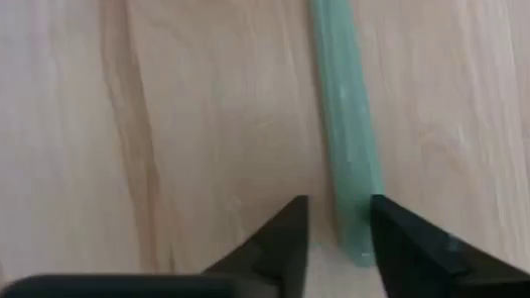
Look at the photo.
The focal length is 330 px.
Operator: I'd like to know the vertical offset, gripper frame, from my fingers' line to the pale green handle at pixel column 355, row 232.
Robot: Offset is 0.5 inches down.
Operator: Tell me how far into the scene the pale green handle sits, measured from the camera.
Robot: The depth is 4.6 inches.
